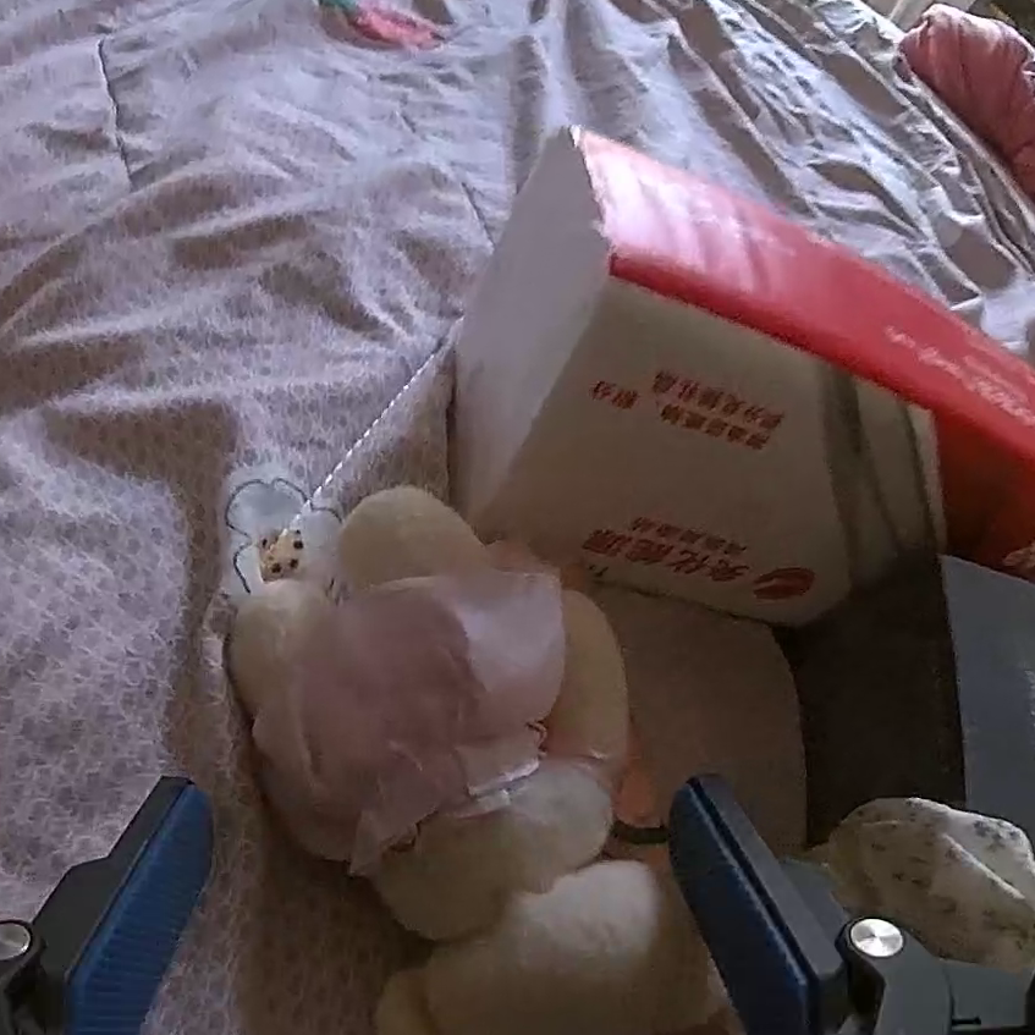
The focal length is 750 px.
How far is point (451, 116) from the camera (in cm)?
27.0
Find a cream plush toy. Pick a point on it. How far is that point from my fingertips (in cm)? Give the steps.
Where the fingertips would meet: pixel (444, 784), depth: about 13.1 cm
Cream plush toy: pixel (565, 954), depth: about 10.3 cm
Ahead = object depth - fingertip depth = 10.3 - 13.1 = -2.8 cm
Right of the fingertips: about 1.8 cm
Down from the fingertips: about 2.0 cm
Straight-line distance = sqrt(ahead^2 + right^2 + down^2) = sqrt((-2.8)^2 + 1.8^2 + 2.0^2) = 3.9 cm
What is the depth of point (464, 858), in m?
0.108
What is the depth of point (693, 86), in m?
0.360
